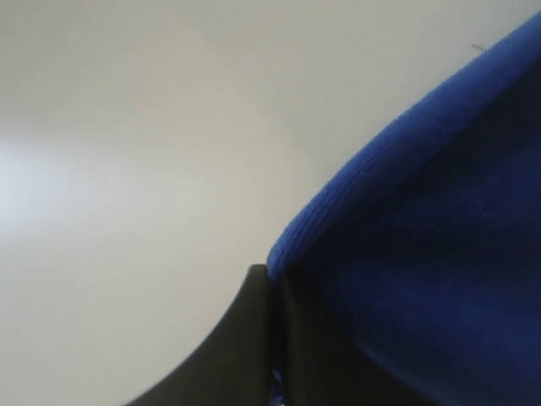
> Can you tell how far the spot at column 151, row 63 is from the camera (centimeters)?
24.1 centimeters.
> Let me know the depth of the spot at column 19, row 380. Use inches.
10.5 inches.
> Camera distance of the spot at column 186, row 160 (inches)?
8.7 inches.
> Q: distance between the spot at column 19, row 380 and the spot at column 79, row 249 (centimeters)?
9.7 centimeters.
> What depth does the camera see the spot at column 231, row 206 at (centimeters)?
20.5 centimeters.
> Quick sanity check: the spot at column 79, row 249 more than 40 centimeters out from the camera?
No.
